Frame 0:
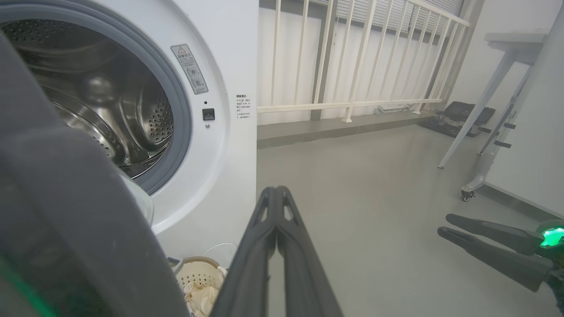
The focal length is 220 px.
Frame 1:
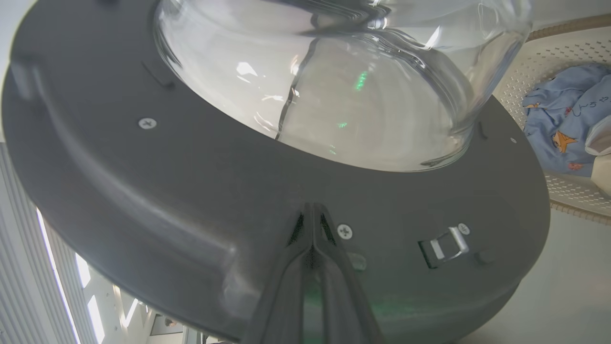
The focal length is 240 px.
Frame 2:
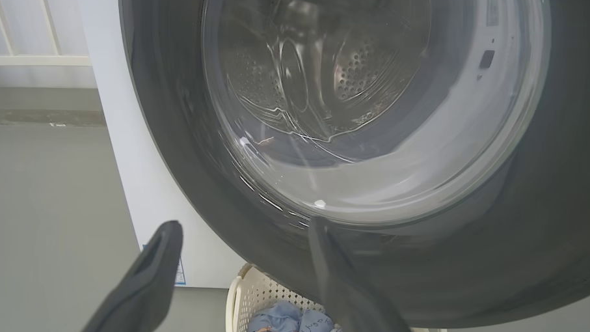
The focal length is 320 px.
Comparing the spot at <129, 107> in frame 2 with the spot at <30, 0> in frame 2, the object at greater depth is the spot at <30, 0> in frame 2.
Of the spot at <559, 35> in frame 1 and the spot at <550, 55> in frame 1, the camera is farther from the spot at <550, 55> in frame 1.
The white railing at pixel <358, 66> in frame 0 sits 142.0 centimeters from the camera.
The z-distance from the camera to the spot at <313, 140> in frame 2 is 48.4 centimeters.
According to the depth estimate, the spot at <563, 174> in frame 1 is 37.1 centimeters from the camera.
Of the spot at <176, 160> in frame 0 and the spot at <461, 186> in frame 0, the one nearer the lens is the spot at <176, 160> in frame 0.
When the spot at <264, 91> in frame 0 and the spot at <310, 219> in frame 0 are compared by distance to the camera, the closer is the spot at <310, 219> in frame 0.
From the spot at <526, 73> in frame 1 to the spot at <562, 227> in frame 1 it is 26.9 centimeters.
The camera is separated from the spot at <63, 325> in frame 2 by 51.8 centimeters.
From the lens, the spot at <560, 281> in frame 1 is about 38.4 centimeters away.
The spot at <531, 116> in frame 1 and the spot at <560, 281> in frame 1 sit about 28.9 centimeters from each other.
